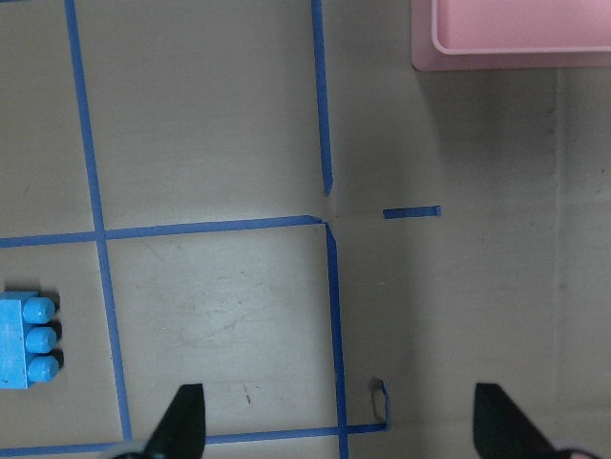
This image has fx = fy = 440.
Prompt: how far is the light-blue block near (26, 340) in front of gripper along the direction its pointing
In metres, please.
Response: The along-axis distance from the fingertips to the light-blue block near (26, 340) works out to 0.278 m.

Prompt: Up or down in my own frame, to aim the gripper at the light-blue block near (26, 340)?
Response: In the tool frame, pointing straight at the light-blue block near (26, 340) requires the gripper to move down.

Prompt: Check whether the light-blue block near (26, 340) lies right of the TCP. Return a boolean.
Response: False

